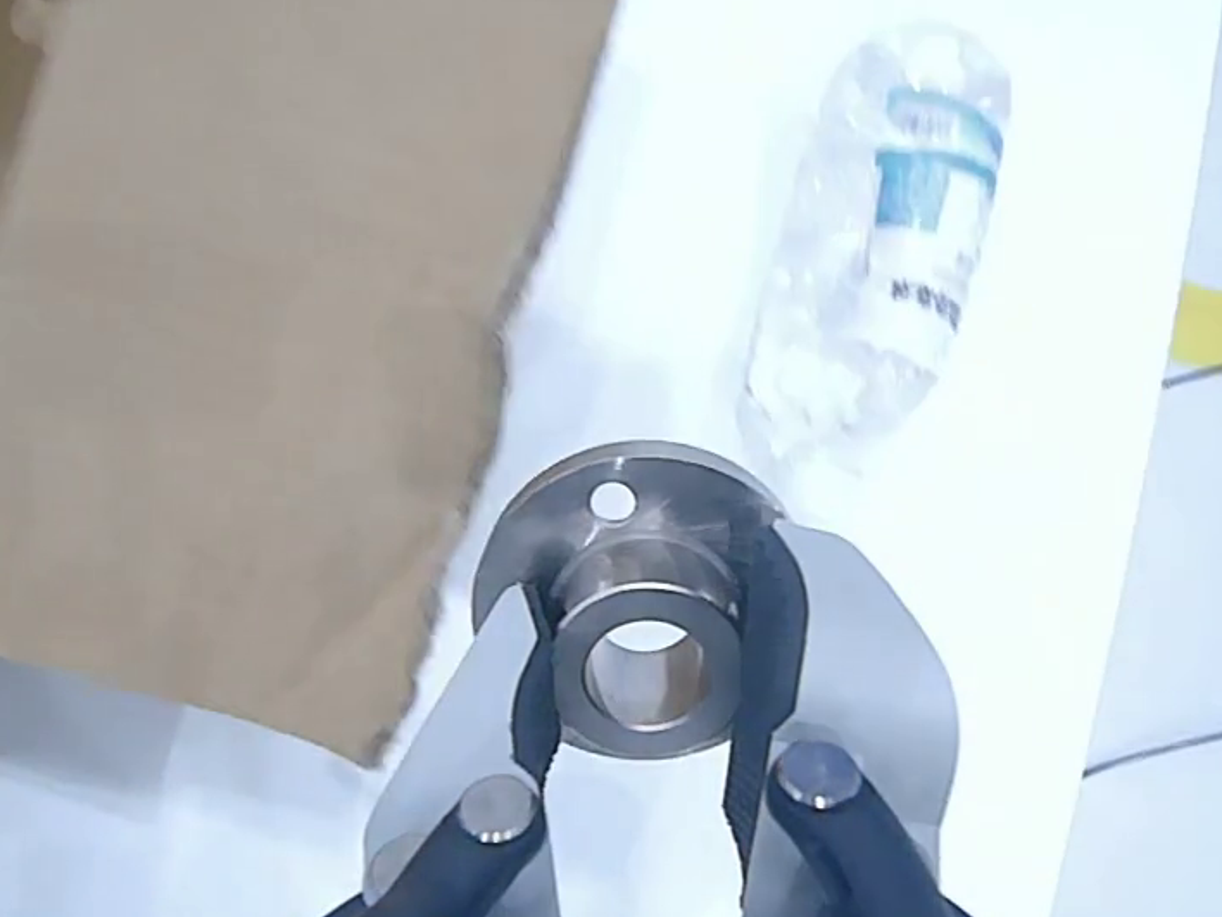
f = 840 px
Depth reading at the box? (in inches) Answer in a sentence.
It's 7.2 inches away.
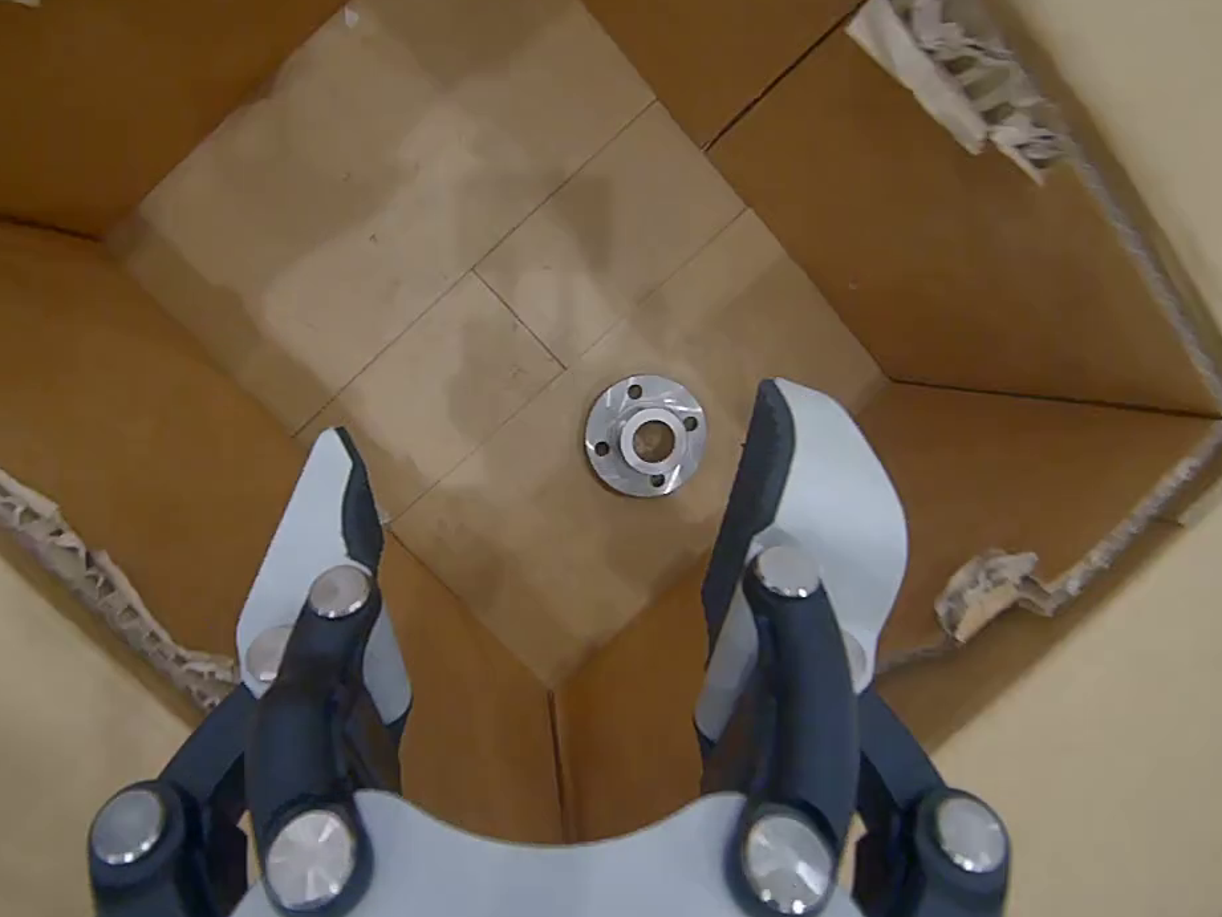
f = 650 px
Depth reading at the small metal flange at pixel (x=644, y=437)? (in inches) Answer in a sentence.
It's 11.9 inches away.
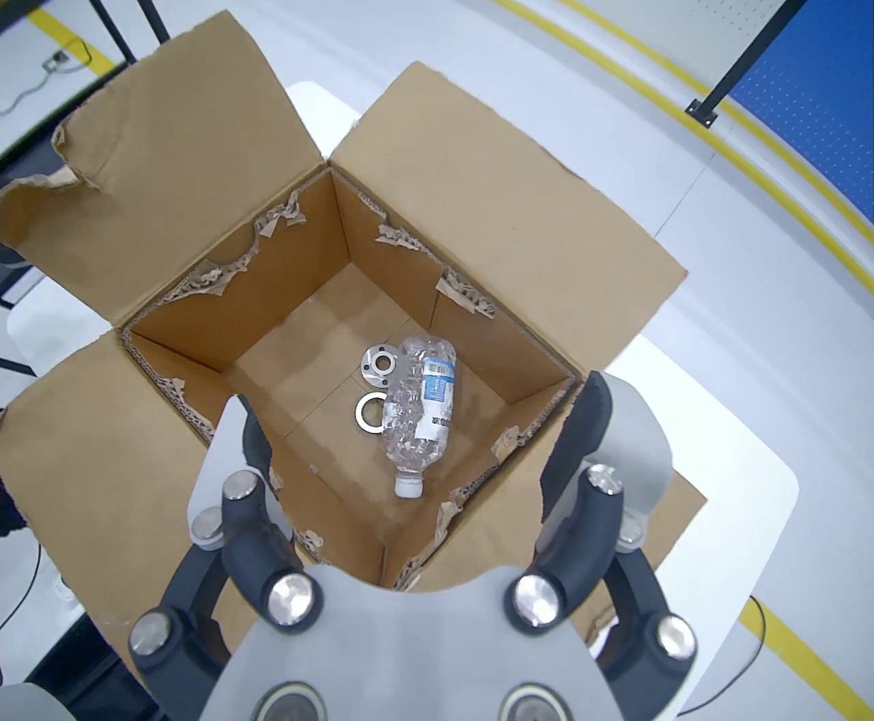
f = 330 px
Depth reading at the cardboard box? (in inches) Answer in a sentence.
It's 11.8 inches away.
